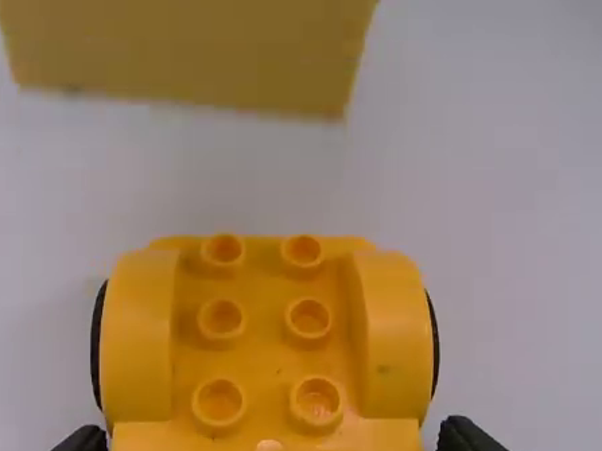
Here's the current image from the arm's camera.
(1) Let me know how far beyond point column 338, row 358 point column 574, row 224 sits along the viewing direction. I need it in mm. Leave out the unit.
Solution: 66
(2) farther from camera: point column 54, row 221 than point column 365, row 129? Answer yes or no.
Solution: no
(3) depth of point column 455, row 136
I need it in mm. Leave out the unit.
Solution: 181
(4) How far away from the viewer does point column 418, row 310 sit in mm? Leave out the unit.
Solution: 90
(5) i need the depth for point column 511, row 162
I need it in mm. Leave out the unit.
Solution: 174
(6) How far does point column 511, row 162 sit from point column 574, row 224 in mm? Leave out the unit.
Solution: 29
